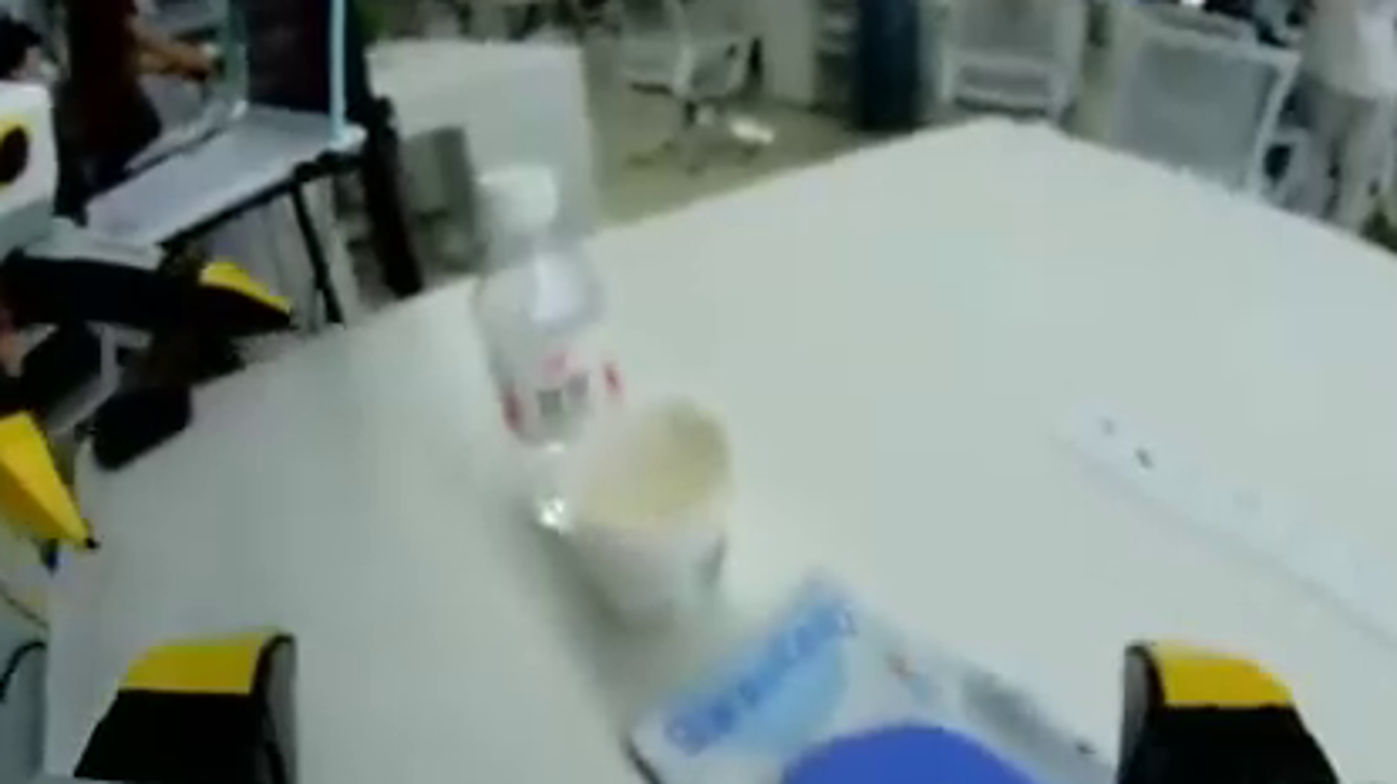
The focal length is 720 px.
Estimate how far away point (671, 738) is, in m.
0.23
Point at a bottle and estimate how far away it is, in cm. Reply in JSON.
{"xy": [536, 304], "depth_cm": 28.3}
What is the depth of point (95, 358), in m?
1.16
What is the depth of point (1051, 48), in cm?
238.2
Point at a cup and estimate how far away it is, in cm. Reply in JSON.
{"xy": [648, 489], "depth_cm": 28.9}
